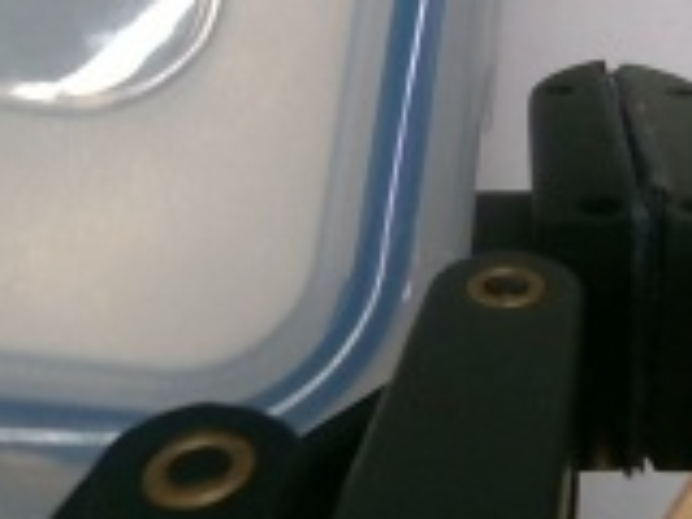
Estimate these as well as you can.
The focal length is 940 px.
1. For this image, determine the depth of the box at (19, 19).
The depth is 15.8 centimetres.
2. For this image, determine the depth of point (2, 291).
The depth is 15.2 centimetres.
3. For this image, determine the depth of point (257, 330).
The depth is 14.4 centimetres.
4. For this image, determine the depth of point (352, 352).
The depth is 14.5 centimetres.
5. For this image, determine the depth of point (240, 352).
The depth is 14.3 centimetres.
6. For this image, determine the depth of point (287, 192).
The depth is 15.4 centimetres.
